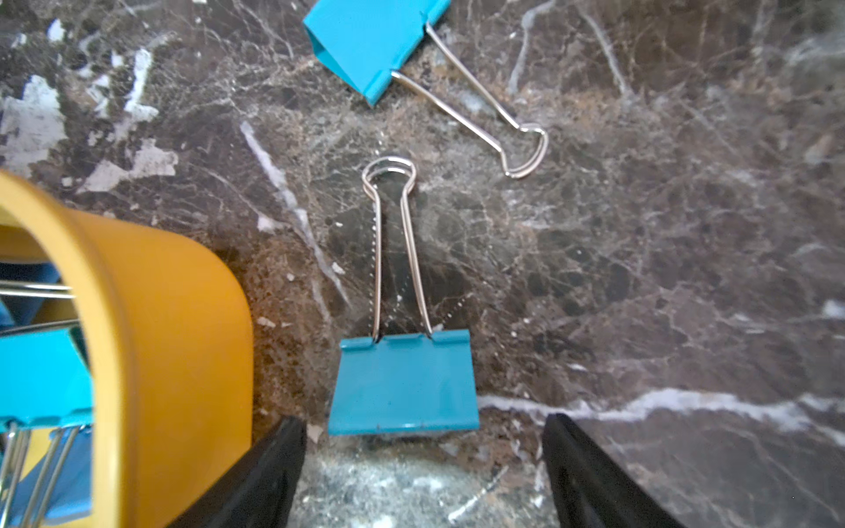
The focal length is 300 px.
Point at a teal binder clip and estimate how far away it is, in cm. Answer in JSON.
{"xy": [406, 378], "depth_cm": 10.5}
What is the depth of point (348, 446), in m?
0.122
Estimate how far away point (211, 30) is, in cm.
13.0
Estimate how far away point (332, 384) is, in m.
0.123
